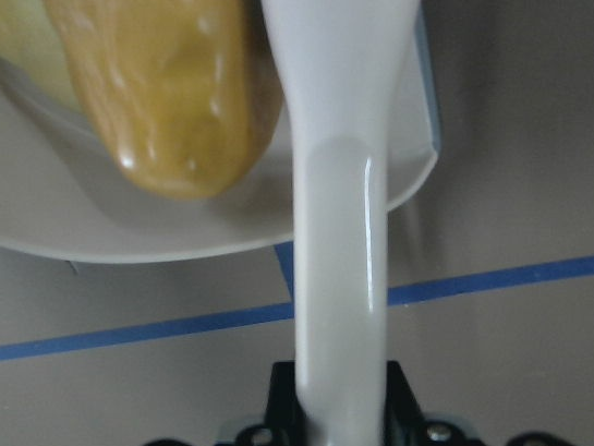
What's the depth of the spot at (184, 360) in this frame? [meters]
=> 0.267
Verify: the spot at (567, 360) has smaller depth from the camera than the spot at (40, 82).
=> no
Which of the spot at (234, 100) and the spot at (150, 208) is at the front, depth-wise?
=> spot at (234, 100)
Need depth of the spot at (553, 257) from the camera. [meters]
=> 0.214
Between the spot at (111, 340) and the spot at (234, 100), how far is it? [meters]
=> 0.171
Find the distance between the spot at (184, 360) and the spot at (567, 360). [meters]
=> 0.189
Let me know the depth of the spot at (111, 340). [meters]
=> 0.266
